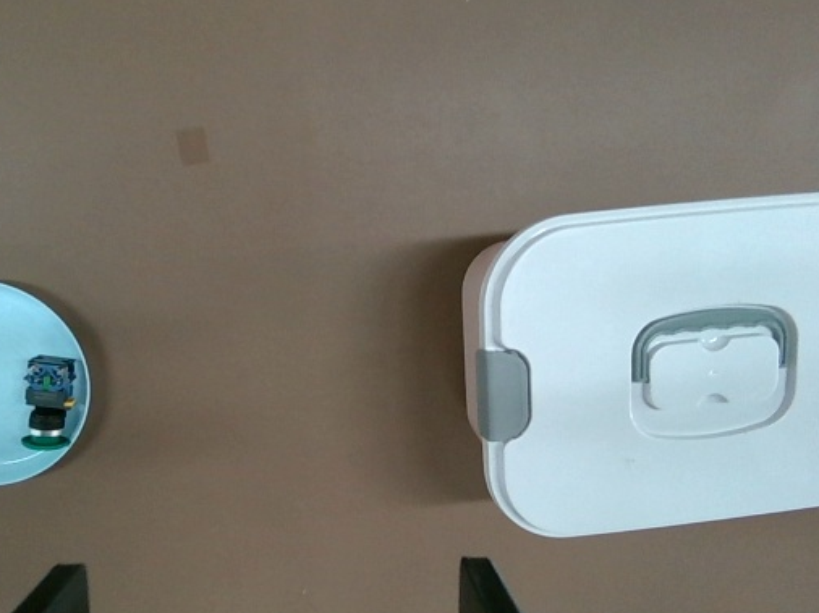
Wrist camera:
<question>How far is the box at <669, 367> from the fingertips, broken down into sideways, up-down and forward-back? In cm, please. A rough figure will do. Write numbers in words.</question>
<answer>right by twenty-five centimetres, up by one centimetre, forward by twenty-seven centimetres</answer>
